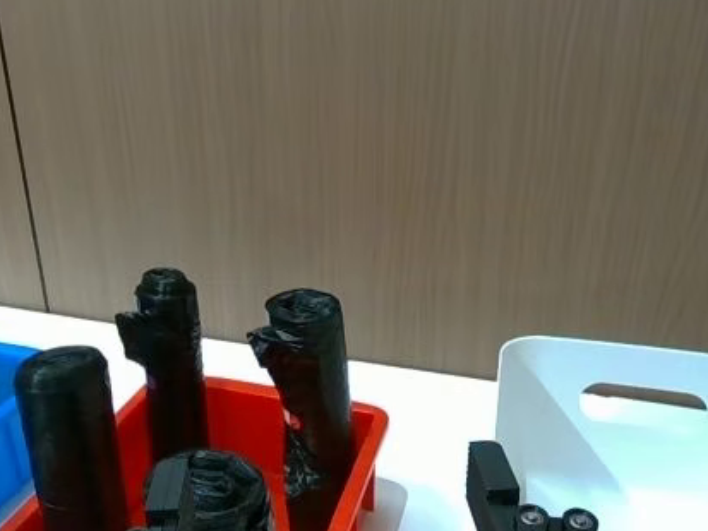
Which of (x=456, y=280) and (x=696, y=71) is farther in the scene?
(x=456, y=280)

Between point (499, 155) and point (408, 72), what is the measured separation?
3.97 inches

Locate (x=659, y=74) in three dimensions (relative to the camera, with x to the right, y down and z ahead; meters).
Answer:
(0.226, -0.142, 0.512)

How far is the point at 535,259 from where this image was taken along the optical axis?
587mm

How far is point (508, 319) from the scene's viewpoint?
2.014 feet

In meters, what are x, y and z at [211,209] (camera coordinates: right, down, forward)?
(-0.139, -0.054, 0.649)

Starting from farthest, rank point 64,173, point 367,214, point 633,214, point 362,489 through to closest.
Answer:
point 64,173 → point 367,214 → point 633,214 → point 362,489

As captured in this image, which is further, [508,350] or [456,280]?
[456,280]

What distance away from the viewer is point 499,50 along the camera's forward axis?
1.748 feet

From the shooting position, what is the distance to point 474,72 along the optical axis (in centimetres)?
54.3

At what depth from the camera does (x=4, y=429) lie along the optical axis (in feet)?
1.481

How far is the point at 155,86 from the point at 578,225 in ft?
1.299

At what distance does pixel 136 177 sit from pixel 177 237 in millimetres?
72

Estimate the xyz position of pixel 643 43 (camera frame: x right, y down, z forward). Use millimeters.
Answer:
(213, -164, 506)

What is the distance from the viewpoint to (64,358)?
32.5 centimetres

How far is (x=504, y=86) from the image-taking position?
541 mm

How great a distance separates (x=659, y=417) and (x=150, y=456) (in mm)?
350

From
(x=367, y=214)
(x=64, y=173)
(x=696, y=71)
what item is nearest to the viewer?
(x=696, y=71)

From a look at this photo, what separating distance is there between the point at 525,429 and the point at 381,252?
21.2 cm

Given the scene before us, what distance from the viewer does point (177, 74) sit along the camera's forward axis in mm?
607

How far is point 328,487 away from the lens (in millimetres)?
422

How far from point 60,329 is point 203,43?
0.347m
